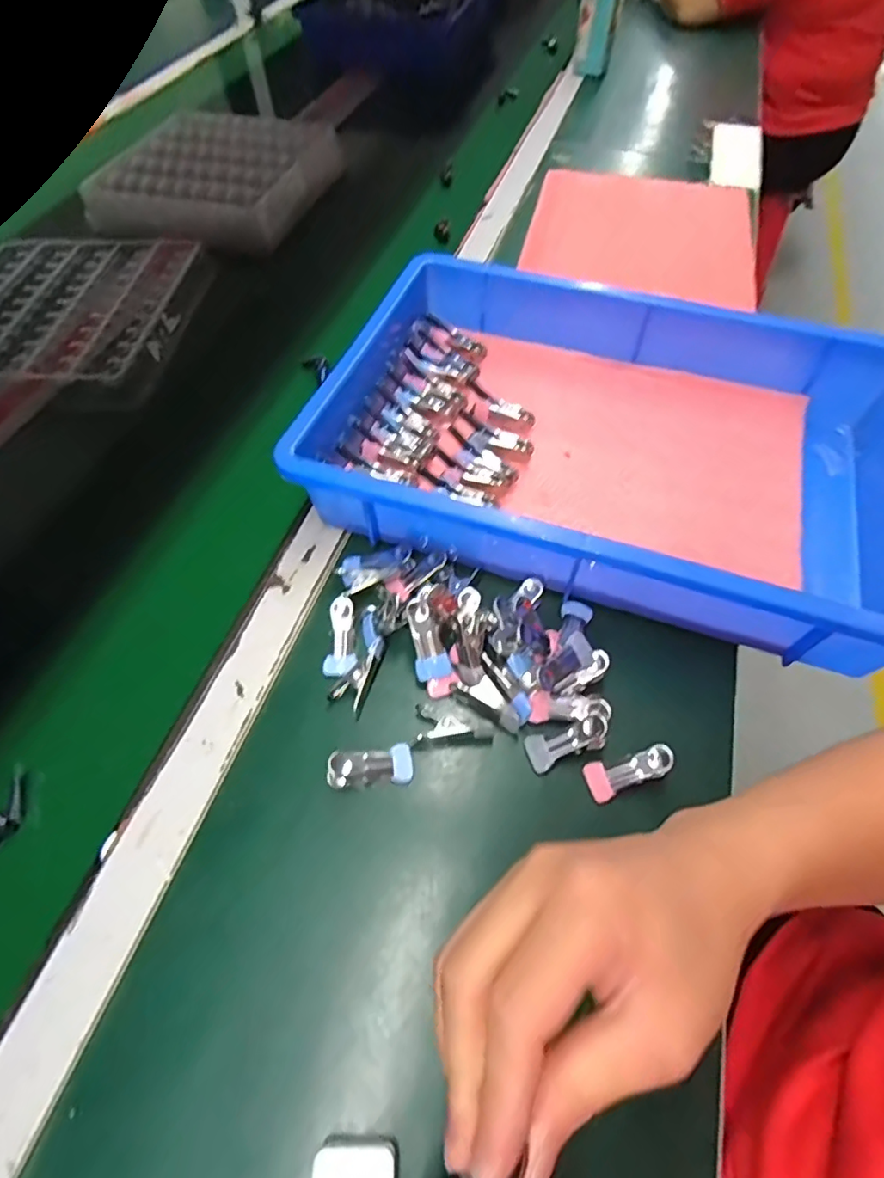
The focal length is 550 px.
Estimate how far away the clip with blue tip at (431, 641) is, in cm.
35.8
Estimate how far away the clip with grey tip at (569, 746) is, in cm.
34.1
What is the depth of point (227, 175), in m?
0.690
